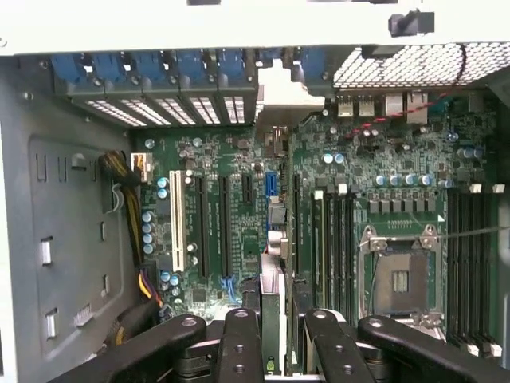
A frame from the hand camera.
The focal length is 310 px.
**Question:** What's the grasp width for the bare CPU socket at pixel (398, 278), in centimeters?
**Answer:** 4.8

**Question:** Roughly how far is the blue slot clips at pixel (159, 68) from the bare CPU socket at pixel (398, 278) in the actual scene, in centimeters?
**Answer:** 25.8

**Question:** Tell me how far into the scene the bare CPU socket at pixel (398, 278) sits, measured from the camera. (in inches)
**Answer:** 11.1

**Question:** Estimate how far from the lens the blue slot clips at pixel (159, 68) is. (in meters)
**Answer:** 0.155

